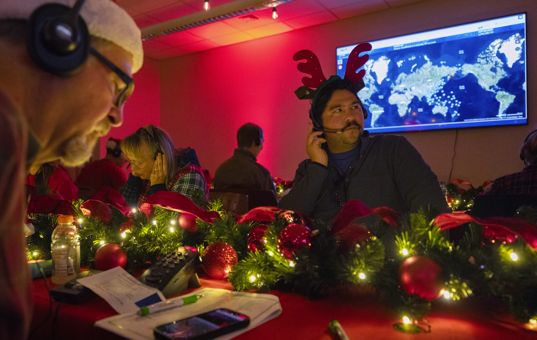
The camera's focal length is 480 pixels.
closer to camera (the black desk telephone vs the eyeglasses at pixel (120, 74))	the eyeglasses
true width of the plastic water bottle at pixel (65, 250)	0.073 m
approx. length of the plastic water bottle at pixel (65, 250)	0.173 m
